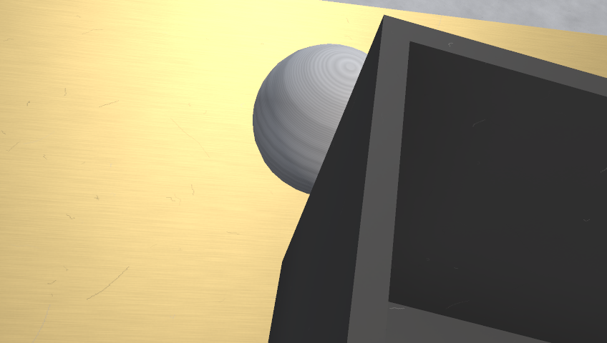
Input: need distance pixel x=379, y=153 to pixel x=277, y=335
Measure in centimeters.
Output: 10.1 centimeters.
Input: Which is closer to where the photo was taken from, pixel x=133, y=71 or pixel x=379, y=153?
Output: Pixel x=379, y=153.
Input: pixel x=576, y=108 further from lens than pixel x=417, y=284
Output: Nope.
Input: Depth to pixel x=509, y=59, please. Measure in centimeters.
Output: 26.6 centimeters.
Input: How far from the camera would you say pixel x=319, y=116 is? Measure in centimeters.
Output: 33.7 centimeters.
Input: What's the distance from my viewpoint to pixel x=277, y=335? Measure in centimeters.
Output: 31.1 centimeters.
